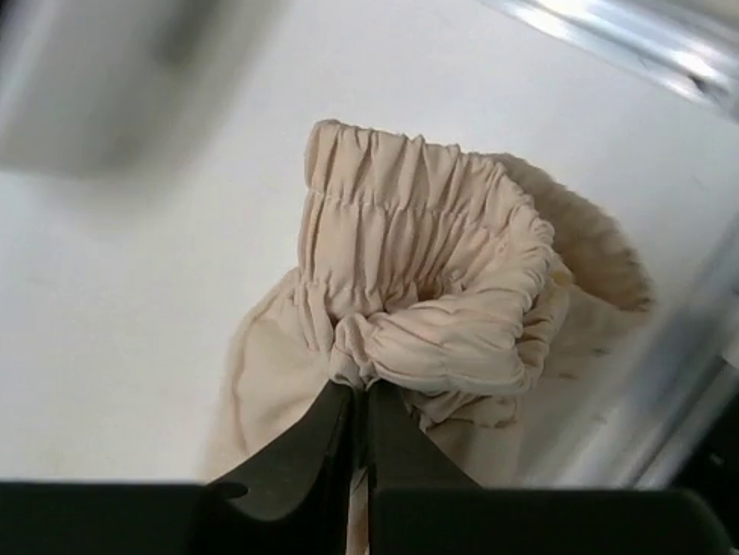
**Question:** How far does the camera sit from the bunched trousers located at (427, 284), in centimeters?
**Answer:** 14.3 cm

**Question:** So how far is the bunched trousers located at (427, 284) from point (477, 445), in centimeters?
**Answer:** 4.1 cm

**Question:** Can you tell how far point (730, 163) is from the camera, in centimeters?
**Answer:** 35.3 cm

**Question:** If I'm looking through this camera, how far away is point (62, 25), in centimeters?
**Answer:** 42.0 cm

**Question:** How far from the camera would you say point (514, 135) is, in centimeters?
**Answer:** 40.0 cm

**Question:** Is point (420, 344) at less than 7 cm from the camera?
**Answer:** No

